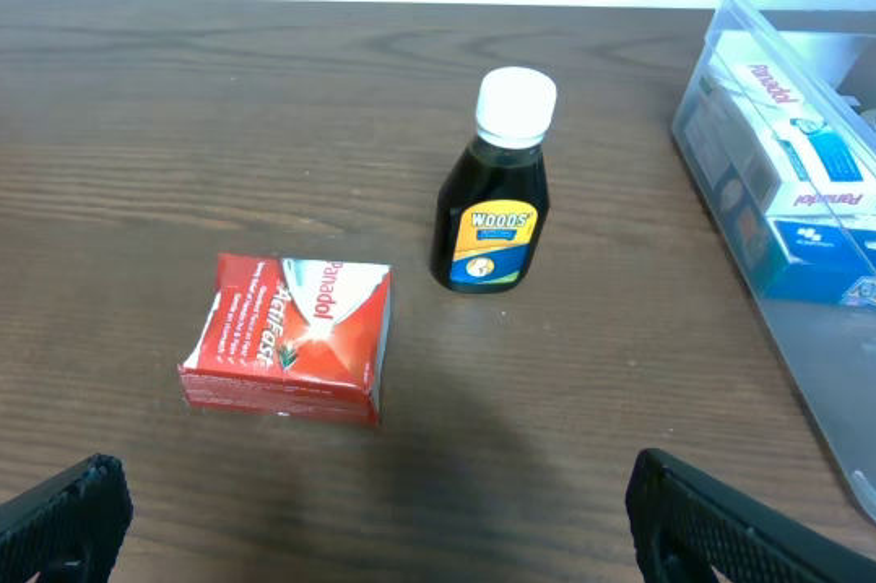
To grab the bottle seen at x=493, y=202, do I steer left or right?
right

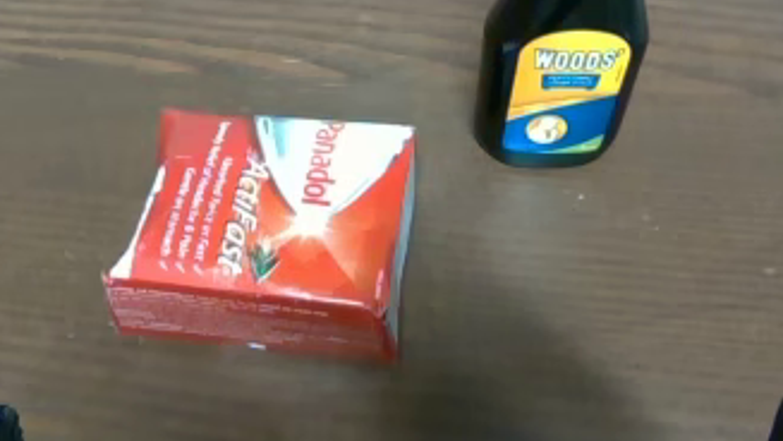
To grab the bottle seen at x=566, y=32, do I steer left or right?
right

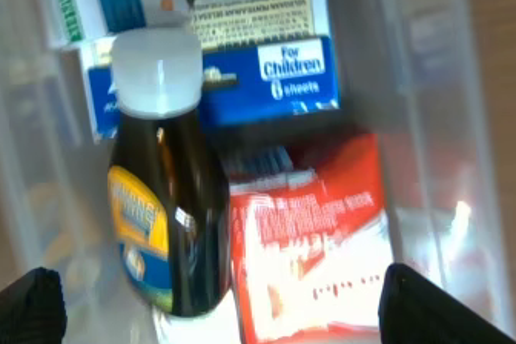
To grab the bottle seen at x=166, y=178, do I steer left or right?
left

